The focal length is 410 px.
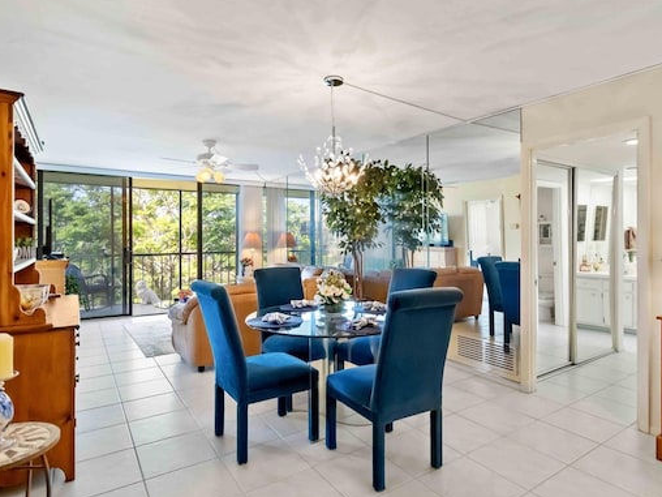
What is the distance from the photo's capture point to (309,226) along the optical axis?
7.92 m

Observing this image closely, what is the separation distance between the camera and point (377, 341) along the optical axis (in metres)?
3.24

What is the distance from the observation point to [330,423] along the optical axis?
2616mm

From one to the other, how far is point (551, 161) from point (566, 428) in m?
2.32

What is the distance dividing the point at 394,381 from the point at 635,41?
2497 millimetres

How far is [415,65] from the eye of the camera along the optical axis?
2.85m

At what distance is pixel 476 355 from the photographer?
4.26 m

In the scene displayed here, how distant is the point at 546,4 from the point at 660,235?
1789 mm

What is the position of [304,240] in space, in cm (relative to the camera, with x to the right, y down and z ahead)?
(-51, -15, 790)

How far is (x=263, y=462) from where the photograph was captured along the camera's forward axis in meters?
2.48

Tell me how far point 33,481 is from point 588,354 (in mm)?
5031

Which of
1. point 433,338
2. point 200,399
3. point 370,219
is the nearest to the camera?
point 433,338

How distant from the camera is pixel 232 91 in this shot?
3.38m

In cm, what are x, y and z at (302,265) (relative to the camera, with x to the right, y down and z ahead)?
(-52, 32, 770)

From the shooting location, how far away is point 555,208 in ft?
13.7

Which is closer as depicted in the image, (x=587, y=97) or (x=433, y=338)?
(x=433, y=338)

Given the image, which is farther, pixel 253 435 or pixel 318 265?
pixel 318 265

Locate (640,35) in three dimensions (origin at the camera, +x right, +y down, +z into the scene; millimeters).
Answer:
(1833, -1257, 2373)

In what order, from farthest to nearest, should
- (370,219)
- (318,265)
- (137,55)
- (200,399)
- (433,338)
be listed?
(318,265) → (370,219) → (200,399) → (137,55) → (433,338)

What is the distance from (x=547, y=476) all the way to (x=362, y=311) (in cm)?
161

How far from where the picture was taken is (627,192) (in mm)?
5143

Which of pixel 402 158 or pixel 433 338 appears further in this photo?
pixel 402 158

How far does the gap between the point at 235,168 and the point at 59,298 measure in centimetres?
363
